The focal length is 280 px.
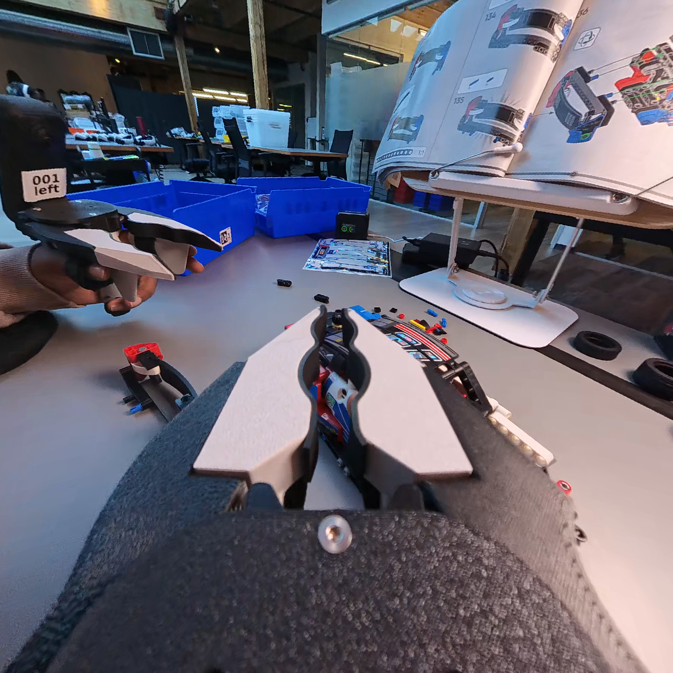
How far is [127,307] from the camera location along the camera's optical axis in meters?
0.32

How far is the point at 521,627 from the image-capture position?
4.0 cm

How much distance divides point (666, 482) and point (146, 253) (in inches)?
17.53

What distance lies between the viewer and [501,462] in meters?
0.07

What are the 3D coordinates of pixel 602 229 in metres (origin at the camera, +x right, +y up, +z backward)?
(1.194, 0.483, -1.270)

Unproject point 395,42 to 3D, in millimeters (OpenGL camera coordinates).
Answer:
(947, 4737, -4556)

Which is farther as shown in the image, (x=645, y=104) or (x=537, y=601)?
(x=645, y=104)

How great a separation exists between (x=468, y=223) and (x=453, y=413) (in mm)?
4553

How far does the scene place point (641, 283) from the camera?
96.88 inches

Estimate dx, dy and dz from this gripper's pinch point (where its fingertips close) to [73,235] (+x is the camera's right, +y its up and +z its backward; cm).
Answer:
(-22.9, 7.4, -9.3)

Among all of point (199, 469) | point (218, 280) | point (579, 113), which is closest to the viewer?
point (199, 469)

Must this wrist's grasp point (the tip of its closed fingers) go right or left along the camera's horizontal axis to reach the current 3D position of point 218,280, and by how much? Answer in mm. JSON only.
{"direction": "left", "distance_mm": 190}

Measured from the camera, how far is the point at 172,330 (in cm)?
33.6

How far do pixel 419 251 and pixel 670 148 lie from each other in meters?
0.33

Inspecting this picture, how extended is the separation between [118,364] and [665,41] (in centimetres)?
57.8

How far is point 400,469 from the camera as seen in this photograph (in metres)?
0.07

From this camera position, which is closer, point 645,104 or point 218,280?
point 645,104

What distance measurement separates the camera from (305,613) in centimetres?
4.1

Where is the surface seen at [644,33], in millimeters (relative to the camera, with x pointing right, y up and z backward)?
(274, 270, -252)

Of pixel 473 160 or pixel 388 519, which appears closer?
pixel 388 519

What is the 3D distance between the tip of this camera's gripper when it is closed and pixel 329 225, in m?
0.62

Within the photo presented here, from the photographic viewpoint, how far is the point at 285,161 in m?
3.60

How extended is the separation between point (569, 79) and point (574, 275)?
2.94 metres

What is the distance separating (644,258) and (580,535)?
4.35m

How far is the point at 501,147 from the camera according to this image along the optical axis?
310 millimetres

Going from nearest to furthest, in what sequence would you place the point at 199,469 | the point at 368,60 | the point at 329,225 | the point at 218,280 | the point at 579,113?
the point at 199,469 < the point at 579,113 < the point at 218,280 < the point at 329,225 < the point at 368,60

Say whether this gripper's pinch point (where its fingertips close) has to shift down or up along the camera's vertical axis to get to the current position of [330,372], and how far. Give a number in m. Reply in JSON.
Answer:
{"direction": "down", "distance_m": 0.042}
